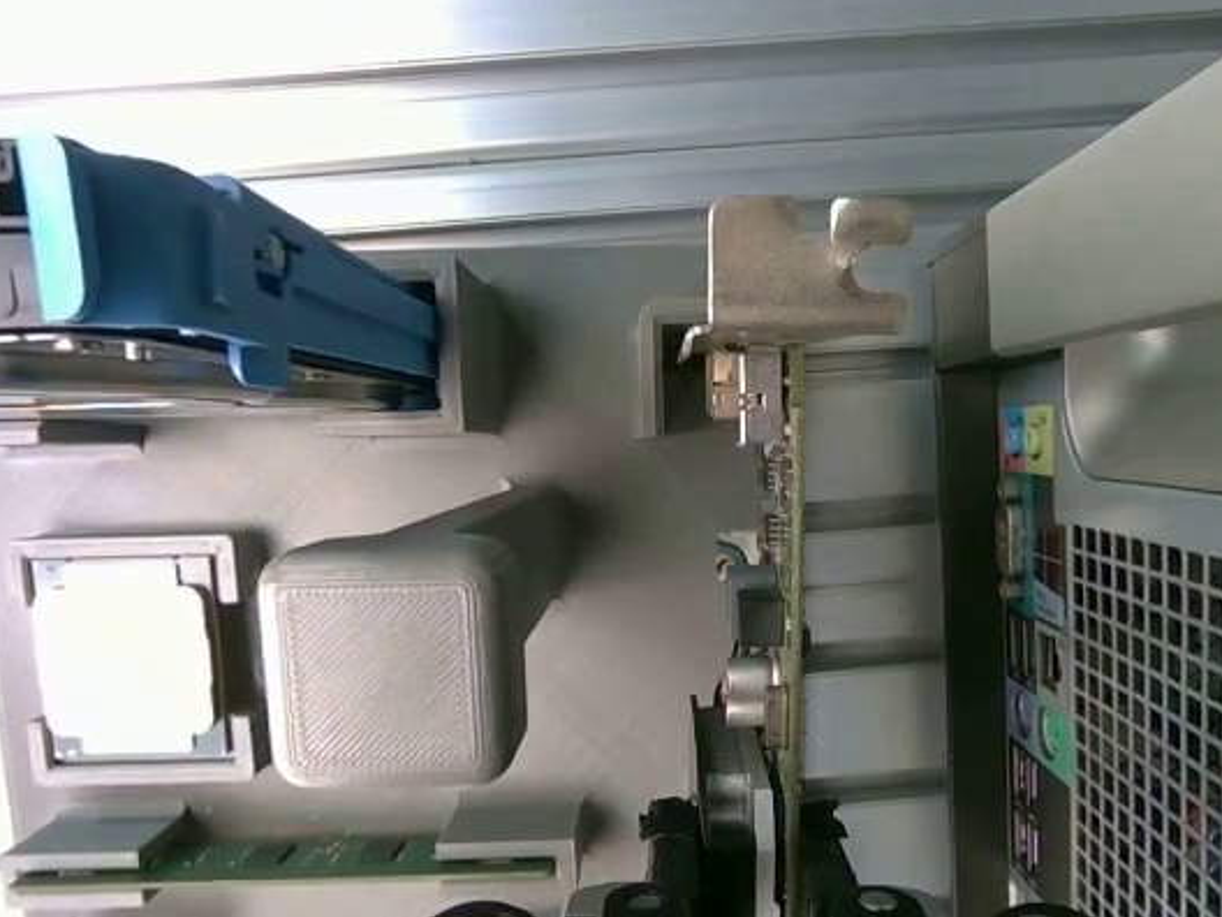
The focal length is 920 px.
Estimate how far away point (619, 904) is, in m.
0.106
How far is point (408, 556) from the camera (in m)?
0.106
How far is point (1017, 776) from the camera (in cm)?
23.9
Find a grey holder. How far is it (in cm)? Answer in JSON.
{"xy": [399, 628], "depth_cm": 10.5}
